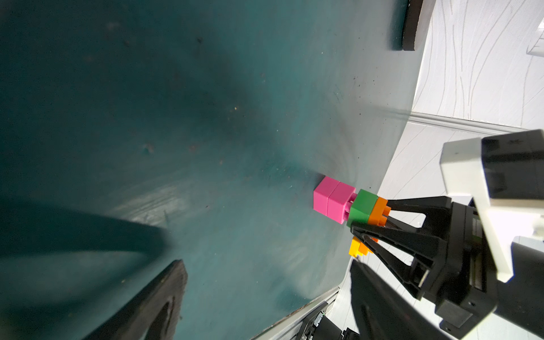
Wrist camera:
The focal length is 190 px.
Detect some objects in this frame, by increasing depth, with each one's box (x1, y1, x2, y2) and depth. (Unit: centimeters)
pink toy block: [327, 182, 356, 224], 20.2 cm
pink toy block: [313, 177, 340, 216], 21.3 cm

